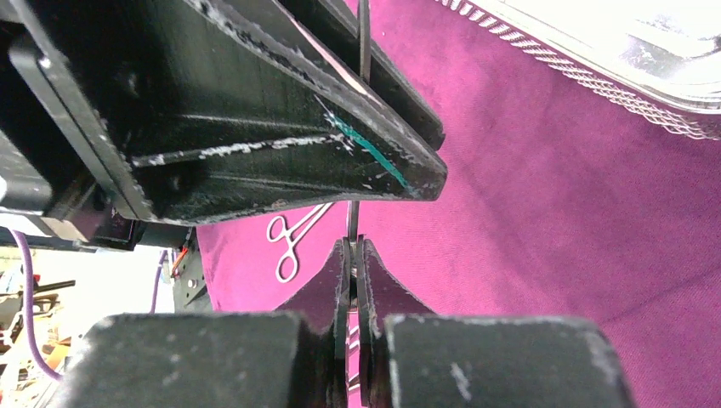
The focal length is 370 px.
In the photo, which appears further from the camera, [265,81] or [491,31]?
[491,31]

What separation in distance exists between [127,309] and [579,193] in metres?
0.64

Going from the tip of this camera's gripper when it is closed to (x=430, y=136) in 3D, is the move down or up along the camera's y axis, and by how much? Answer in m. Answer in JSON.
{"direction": "up", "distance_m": 0.039}

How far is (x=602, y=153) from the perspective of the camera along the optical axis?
185mm

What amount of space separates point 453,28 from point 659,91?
173 mm

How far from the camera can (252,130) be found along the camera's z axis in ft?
0.29

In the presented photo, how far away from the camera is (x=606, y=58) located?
0.437 feet

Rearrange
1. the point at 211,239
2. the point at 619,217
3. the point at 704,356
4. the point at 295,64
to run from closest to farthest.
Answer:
the point at 295,64, the point at 704,356, the point at 619,217, the point at 211,239

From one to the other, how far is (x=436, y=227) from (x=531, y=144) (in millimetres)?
75

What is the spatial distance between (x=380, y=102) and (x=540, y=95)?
16.2 centimetres

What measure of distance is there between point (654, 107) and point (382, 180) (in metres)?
0.12

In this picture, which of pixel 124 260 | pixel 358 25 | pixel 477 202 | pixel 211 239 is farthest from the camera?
pixel 124 260

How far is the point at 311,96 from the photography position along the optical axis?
8.1 centimetres

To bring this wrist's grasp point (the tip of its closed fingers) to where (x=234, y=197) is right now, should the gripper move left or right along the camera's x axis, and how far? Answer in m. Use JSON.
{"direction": "left", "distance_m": 0.033}

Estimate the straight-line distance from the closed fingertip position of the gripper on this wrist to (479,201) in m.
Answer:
0.11

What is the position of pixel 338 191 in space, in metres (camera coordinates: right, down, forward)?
(-0.006, -0.004, 0.105)

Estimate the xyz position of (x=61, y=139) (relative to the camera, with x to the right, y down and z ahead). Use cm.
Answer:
(-6.5, -1.4, 8.0)

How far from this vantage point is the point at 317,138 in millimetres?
88

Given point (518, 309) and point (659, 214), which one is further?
point (518, 309)

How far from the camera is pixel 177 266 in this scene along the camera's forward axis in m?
0.48

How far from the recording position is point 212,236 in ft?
1.44

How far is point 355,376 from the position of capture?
87 mm

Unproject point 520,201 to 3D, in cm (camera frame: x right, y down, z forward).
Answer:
(9.2, -0.2, 20.8)

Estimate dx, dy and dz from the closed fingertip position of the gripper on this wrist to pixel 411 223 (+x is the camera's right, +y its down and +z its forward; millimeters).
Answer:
(38, -4, 105)

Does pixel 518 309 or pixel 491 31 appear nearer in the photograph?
pixel 518 309

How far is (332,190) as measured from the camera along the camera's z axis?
105mm

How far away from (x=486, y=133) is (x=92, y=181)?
0.21m
